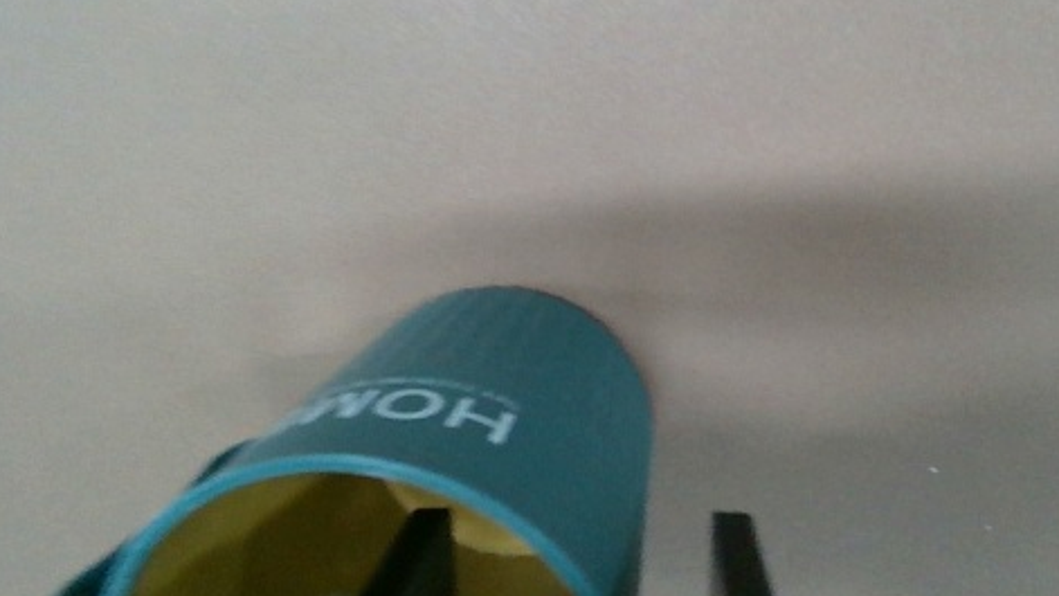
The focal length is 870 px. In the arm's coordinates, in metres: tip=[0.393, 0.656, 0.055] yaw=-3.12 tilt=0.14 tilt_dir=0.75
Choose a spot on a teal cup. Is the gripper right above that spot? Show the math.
Teal cup: pixel (493, 453)
Going straight down, the gripper lands at: (622, 429)
Error right in the image ≈ -0.010 m
Error up in the image ≈ 0.031 m (as if seen from straight overhead; perspective puts the point's pixel below the landing spot)
Image right, in the arm's axes = (cos(yaw), sin(yaw)) = (cos(-3.12), sin(-3.12)) = (-1.000, -0.022)
Image up, in the arm's axes = (-sin(yaw), cos(yaw)) = (0.022, -1.000)
Move = error right × image right + error up × image up = -0.010 × (-1.000, -0.022) + 0.031 × (0.022, -1.000) = (0.011, -0.031) m
Target = tip + move = (0.393, 0.656) + (0.011, -0.031) = (0.404, 0.625) m
Distance to move = √(0.011² + (-0.031)²) = 0.033 m
Lined up (within 0.02 m)? 0.033 ≥ 0.02, so no
